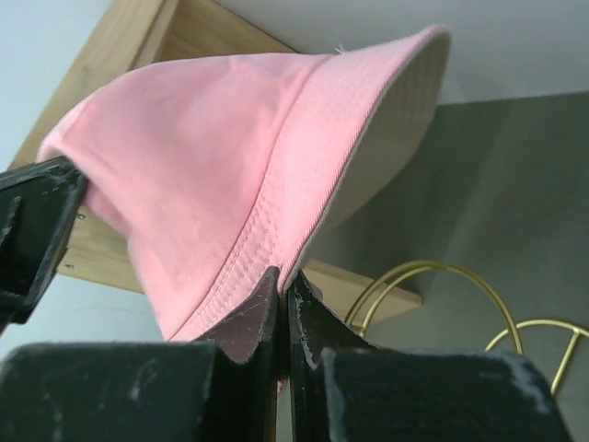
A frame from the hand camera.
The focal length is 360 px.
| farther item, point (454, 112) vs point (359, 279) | point (454, 112) |
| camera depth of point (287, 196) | 14.2cm |
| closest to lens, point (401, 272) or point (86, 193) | point (86, 193) |
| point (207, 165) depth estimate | 16.4cm |
